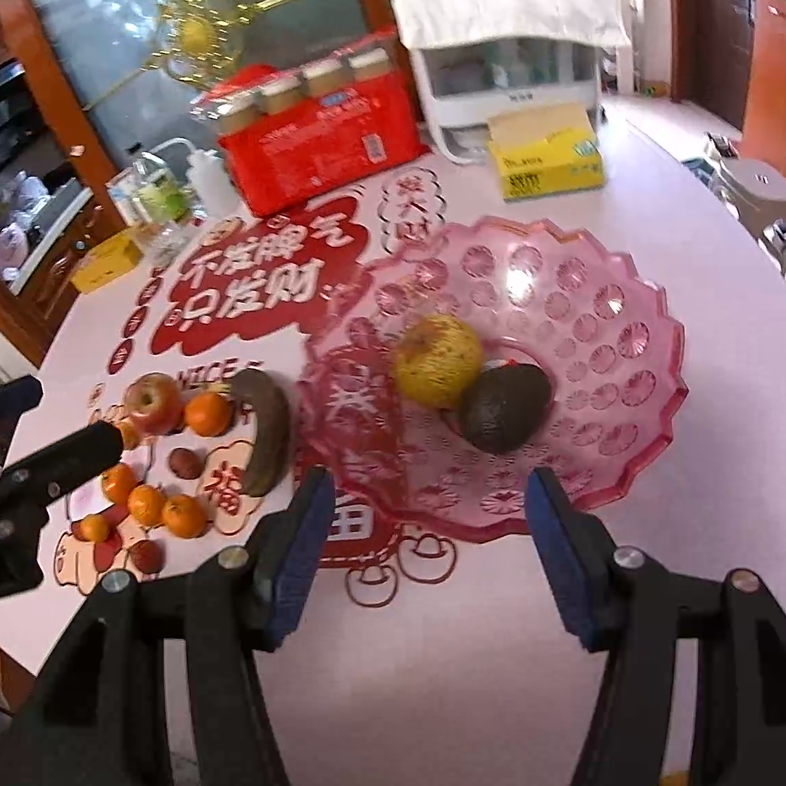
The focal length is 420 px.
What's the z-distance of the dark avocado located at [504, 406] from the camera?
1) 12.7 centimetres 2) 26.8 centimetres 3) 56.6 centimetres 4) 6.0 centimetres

2

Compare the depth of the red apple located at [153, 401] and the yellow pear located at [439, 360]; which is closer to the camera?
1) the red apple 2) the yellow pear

2

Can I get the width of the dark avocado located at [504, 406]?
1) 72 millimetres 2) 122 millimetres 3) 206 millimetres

1

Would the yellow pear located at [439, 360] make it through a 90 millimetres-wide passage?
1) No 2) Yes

2

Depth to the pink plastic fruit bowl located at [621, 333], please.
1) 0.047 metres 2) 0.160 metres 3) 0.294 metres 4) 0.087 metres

3

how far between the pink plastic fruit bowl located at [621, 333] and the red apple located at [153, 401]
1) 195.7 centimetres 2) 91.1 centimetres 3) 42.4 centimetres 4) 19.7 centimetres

3

